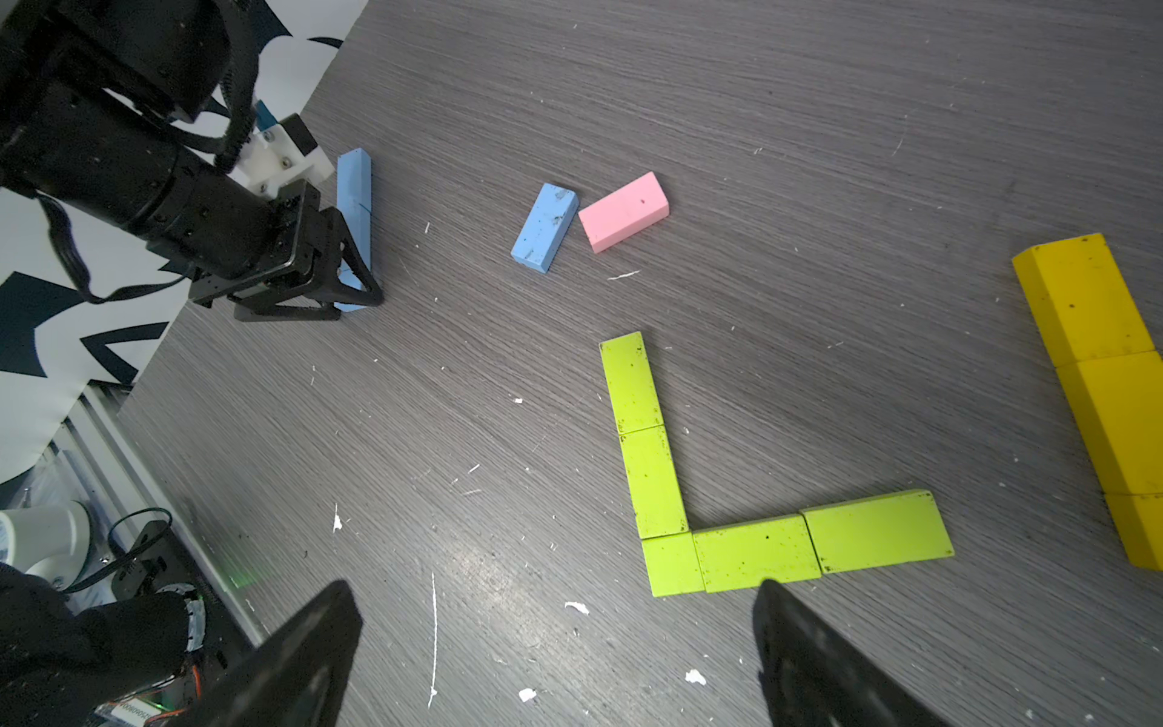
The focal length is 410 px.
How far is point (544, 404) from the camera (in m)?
0.300
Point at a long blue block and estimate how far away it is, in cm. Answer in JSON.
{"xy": [353, 170], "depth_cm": 39.4}
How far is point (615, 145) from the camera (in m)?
0.329
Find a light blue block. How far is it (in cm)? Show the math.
Location: (555, 208)
Endpoints: (527, 265), (564, 188)
Size in pixels = sqrt((564 - 527)^2 + (265 - 188)^2) = 85 px
Actual size ≈ 6.3 cm
Distance = focal length * actual size / size in pixels = 410 * 6.3 / 85 = 30.4 cm
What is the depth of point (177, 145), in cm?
21.9
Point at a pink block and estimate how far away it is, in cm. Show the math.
Location: (624, 213)
Endpoints: (585, 232), (663, 192)
Size in pixels = sqrt((663 - 585)^2 + (232 - 192)^2) = 88 px
Actual size ≈ 6.1 cm
Distance = focal length * actual size / size in pixels = 410 * 6.1 / 88 = 28.4 cm
